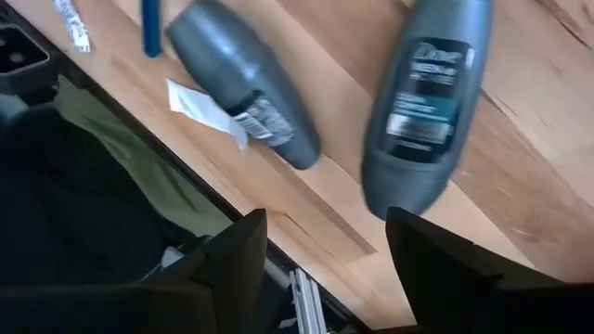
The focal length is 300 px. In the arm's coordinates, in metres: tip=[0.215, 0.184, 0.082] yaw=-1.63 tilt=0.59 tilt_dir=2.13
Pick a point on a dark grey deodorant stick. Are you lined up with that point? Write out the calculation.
Dark grey deodorant stick: pixel (422, 102)
Where the gripper would land: (374, 150)
Gap right in the image ~ 0.015 m
Gap up in the image ~ 0.025 m
Image right, in the arm's axes = (cos(yaw), sin(yaw)) = (cos(-1.63), sin(-1.63)) = (-0.059, -0.998)
Image up, in the arm's axes = (-sin(yaw), cos(yaw)) = (0.998, -0.059)
Move = gap right * image right + gap up * image up = 0.015 * (-0.059, -0.998) + 0.025 * (0.998, -0.059) = (0.024, -0.016) m
Goal = tip + move = (0.215, 0.184) + (0.024, -0.016) = (0.239, 0.168) m
Length of the move = sqrt(0.024**2 + (-0.016)**2) = 0.029 m
Lined up (within 0.02 m)? 0.029 >= 0.02, so no
